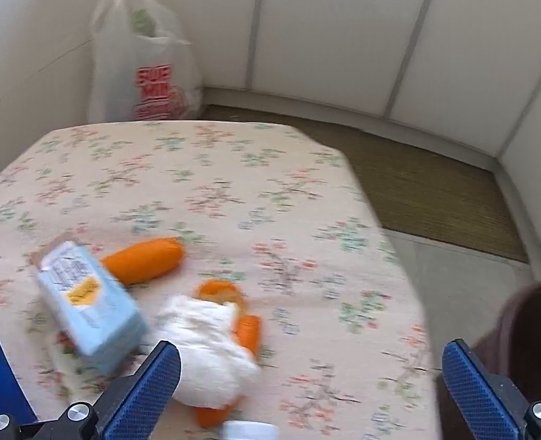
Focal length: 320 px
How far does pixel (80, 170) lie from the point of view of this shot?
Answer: About 0.355 m.
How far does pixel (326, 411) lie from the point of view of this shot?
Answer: About 0.198 m.
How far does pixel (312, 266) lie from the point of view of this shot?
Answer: About 0.285 m.
